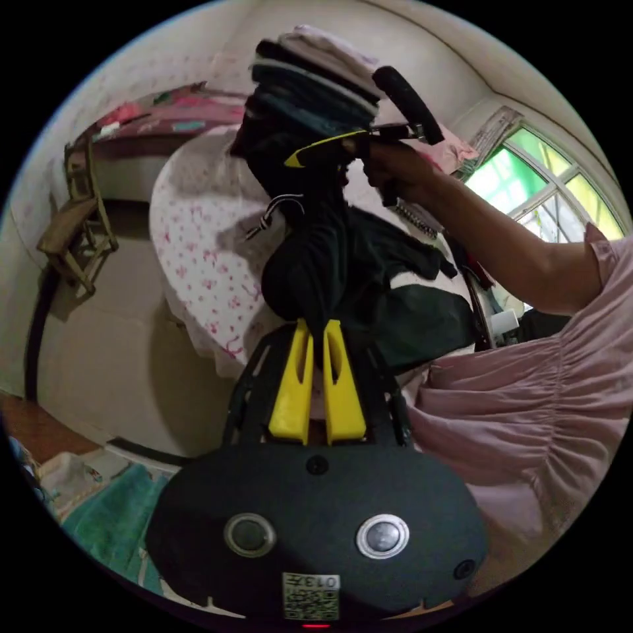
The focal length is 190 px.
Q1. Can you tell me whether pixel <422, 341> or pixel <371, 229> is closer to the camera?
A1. Pixel <422, 341>.

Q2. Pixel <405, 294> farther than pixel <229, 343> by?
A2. About 0.22 metres.

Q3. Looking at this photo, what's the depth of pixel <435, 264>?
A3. About 0.62 metres.

